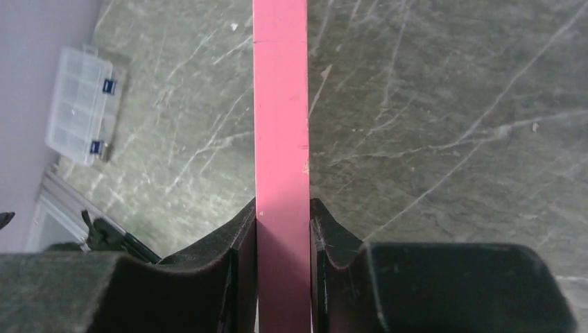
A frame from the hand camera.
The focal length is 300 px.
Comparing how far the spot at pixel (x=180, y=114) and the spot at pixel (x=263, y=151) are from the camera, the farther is the spot at pixel (x=180, y=114).
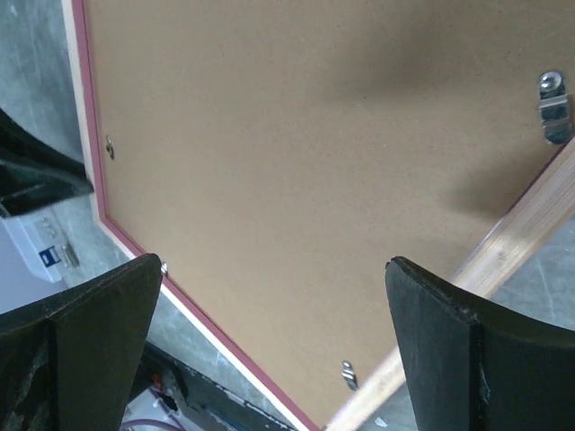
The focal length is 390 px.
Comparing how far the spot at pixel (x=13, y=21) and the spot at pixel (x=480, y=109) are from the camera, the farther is the spot at pixel (x=13, y=21).
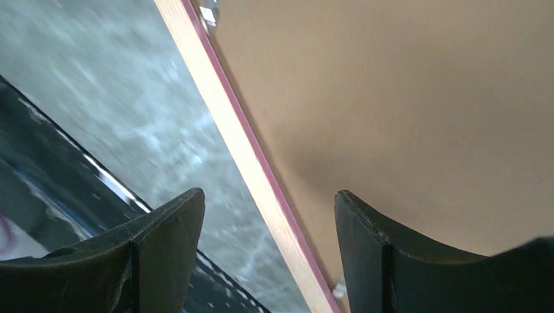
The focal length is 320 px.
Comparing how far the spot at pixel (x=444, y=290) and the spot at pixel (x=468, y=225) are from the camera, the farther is the spot at pixel (x=468, y=225).
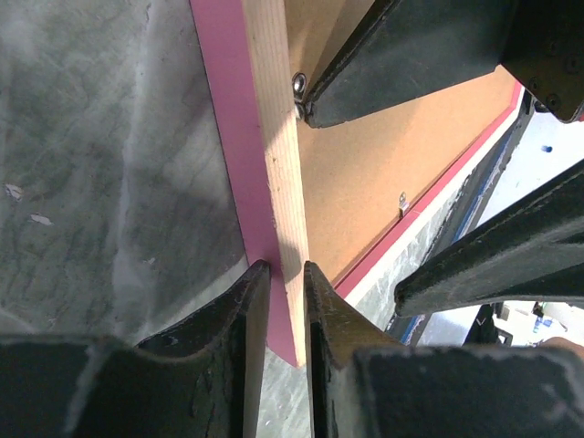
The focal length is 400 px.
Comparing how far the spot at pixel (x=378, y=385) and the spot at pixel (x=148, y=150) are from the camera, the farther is the spot at pixel (x=148, y=150).
